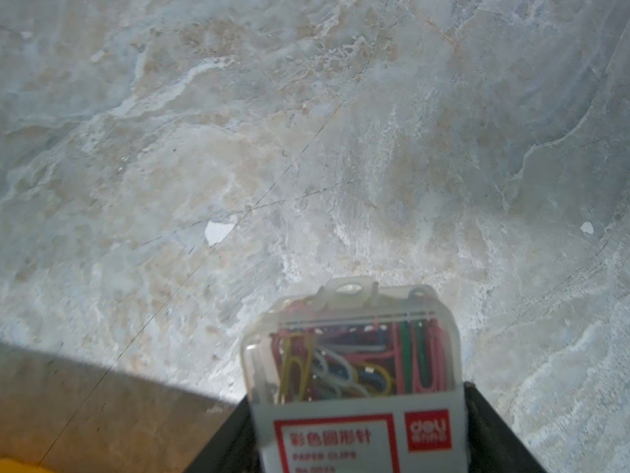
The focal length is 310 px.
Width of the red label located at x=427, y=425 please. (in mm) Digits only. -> 11
